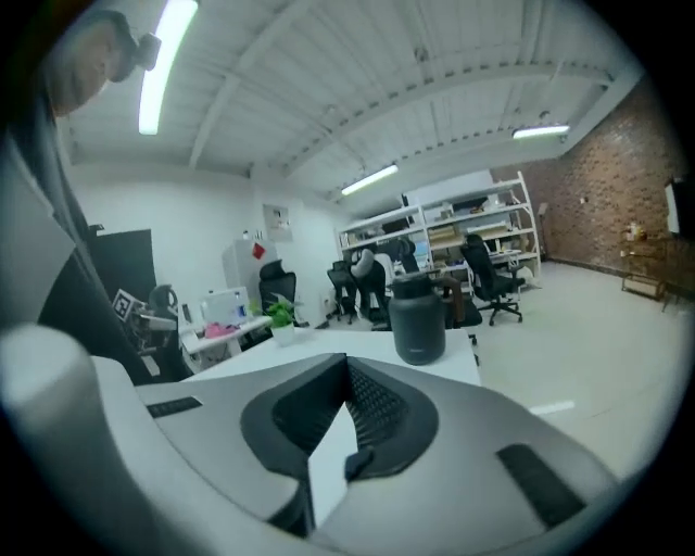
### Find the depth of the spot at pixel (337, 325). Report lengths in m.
Around 2.8 metres.

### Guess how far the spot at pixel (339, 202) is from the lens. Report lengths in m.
Around 4.2 metres.

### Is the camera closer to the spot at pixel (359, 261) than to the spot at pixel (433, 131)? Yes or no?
Yes.

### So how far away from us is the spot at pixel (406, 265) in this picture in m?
Around 1.4 metres.

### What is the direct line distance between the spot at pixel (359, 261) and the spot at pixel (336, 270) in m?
Around 1.3 metres.

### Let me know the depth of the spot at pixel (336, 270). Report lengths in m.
Around 2.8 metres.

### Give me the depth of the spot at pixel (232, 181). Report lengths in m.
Around 1.9 metres.

